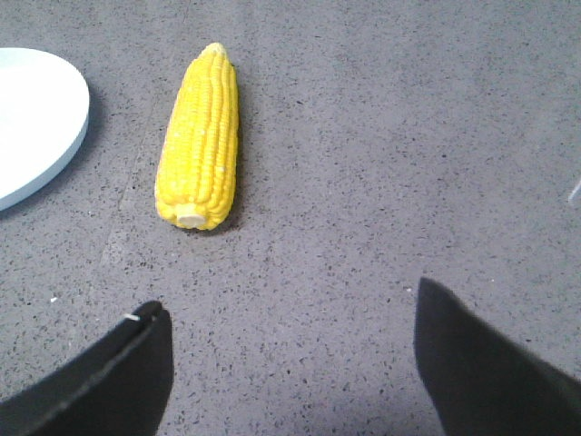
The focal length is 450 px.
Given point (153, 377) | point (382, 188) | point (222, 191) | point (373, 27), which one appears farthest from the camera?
point (373, 27)

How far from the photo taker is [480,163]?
0.34 meters

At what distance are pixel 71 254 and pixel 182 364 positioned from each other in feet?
0.36

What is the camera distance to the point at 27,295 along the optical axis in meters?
0.28

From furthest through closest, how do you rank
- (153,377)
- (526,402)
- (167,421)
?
1. (167,421)
2. (153,377)
3. (526,402)

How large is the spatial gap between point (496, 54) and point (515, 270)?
0.753 feet

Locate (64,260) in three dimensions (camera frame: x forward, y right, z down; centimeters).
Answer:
(29.6, -14.7, 3.5)

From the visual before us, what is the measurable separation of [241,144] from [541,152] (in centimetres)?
23.1

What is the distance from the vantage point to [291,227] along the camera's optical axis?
30.9 cm

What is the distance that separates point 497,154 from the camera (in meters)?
0.34

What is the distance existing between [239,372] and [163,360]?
154mm

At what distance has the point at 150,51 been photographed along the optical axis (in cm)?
42.8

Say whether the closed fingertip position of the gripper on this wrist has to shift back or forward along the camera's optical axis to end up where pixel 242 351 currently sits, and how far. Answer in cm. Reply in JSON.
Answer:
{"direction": "forward", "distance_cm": 14.3}

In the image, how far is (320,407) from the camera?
241 mm

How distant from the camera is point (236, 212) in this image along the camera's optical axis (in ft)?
1.04

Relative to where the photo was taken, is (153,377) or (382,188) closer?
(153,377)

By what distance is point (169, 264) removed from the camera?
0.29m

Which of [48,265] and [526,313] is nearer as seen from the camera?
[526,313]

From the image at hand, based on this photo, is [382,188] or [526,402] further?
[382,188]

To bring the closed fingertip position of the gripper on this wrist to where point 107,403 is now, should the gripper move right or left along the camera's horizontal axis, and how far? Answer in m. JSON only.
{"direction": "left", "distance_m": 0.035}

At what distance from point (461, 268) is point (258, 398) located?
15.0cm

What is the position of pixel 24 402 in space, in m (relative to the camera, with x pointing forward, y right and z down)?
(0.072, -0.042, 0.031)

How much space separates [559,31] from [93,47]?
451 mm

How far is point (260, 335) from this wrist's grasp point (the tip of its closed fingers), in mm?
155

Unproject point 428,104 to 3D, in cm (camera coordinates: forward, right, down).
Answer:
(38.0, 11.9, -8.7)

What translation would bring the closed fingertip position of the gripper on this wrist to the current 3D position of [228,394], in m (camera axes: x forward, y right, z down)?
(0.129, -0.035, 0.070)

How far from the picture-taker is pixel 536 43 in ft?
1.40
